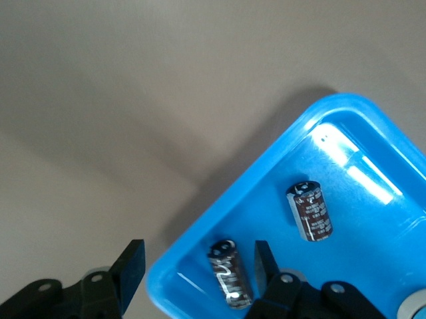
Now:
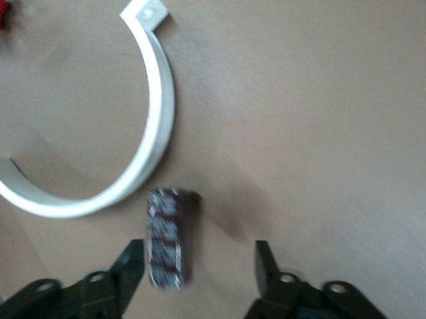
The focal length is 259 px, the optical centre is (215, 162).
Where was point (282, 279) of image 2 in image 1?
on the gripper
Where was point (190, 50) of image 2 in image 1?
out of view
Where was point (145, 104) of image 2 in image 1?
out of view
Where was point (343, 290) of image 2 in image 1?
on the gripper
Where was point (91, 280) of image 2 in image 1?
on the gripper
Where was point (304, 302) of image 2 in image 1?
on the gripper
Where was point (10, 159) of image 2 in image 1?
out of view
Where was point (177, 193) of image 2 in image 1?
out of view
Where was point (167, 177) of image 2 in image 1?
out of view
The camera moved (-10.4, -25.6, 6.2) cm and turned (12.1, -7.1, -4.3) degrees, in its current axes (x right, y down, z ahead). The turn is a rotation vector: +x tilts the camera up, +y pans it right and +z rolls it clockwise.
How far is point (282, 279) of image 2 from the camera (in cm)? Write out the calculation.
Same point in image 1: it moves with the camera, so can't triangulate
Estimated depth ≈ 11.1 cm
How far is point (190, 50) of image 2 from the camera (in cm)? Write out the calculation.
Same point in image 1: out of view, so can't triangulate
Estimated depth ≈ 18.1 cm
